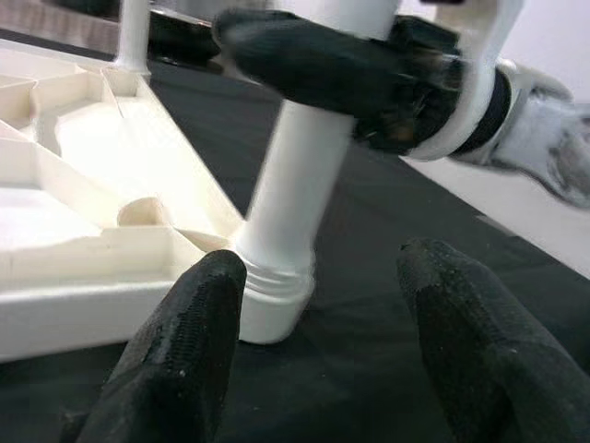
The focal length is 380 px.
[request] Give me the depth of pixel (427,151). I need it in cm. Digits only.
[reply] 19.3
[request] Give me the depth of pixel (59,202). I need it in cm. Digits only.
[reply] 24.9
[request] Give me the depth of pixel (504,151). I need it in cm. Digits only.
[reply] 20.4
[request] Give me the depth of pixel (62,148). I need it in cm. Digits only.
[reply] 30.3
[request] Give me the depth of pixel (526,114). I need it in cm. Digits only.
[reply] 19.3
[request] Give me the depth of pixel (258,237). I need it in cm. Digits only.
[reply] 21.4
